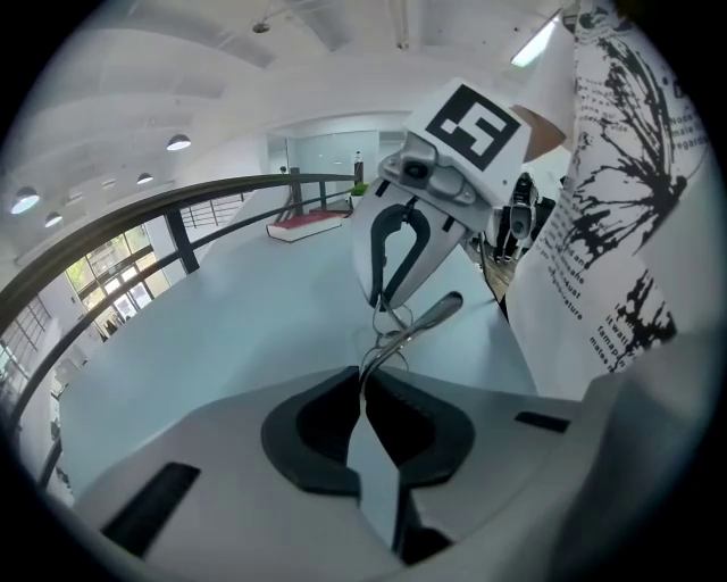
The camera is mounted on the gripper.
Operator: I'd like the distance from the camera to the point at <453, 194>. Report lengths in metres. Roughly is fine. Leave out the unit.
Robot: 0.11
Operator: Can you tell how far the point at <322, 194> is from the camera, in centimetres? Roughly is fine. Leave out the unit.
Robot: 169
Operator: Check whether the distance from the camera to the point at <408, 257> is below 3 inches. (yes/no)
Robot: no
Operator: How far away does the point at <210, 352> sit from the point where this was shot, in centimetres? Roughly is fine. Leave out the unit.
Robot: 20
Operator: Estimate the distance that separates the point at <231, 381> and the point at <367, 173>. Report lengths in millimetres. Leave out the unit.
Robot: 5497
